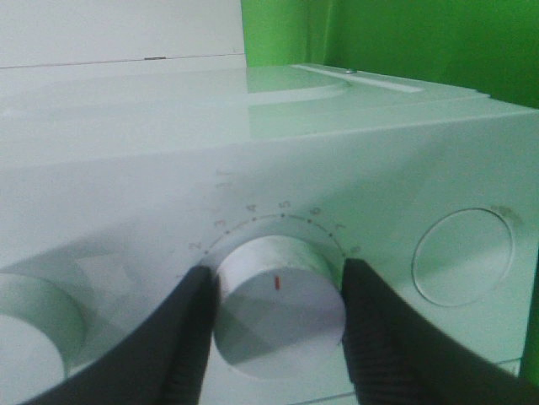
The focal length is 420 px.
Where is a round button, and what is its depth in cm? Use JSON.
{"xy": [461, 258], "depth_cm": 13.0}
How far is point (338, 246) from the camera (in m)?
0.120
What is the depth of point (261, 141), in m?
0.109
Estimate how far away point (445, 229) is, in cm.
12.5
